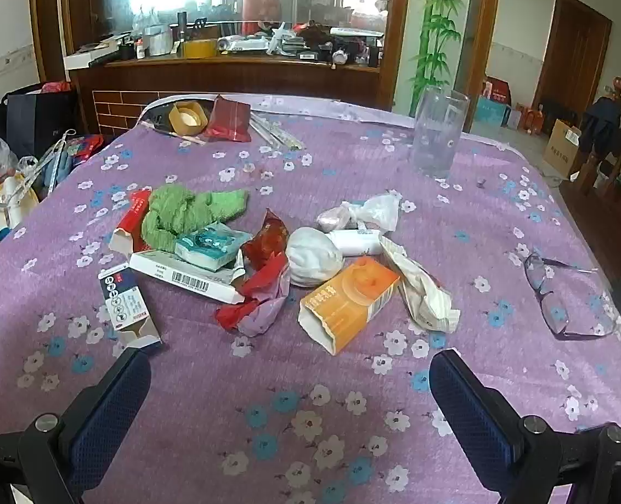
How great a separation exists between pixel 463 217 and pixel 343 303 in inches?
11.17

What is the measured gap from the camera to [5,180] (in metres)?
0.770

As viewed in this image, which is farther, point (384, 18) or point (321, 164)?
point (384, 18)

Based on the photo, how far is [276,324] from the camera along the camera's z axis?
0.307 meters

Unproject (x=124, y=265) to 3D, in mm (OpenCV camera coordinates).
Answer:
(-182, 13, 294)

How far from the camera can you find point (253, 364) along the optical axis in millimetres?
274

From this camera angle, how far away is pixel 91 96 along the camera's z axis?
1.052m

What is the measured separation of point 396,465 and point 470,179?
20.63 inches

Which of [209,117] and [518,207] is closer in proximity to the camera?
[518,207]

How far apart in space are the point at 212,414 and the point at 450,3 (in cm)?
116.5

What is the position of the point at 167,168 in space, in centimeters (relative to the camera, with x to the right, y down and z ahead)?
(-23.3, -13.8, 50.5)

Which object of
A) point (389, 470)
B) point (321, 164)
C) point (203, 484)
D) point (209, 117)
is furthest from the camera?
point (209, 117)

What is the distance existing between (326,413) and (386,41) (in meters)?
0.924

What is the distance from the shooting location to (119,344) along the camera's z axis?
26.9 centimetres

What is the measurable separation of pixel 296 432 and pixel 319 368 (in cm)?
6.2

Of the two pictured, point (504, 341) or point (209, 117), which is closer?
point (504, 341)

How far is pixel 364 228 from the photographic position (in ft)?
1.304

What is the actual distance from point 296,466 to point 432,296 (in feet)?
0.615

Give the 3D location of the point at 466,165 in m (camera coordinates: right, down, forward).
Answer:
(0.315, -0.172, 0.609)

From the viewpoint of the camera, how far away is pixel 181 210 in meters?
0.333

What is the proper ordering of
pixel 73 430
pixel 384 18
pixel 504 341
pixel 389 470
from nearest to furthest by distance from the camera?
pixel 73 430 < pixel 389 470 < pixel 504 341 < pixel 384 18

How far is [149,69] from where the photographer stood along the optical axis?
0.916 m

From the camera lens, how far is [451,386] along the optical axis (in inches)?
3.71
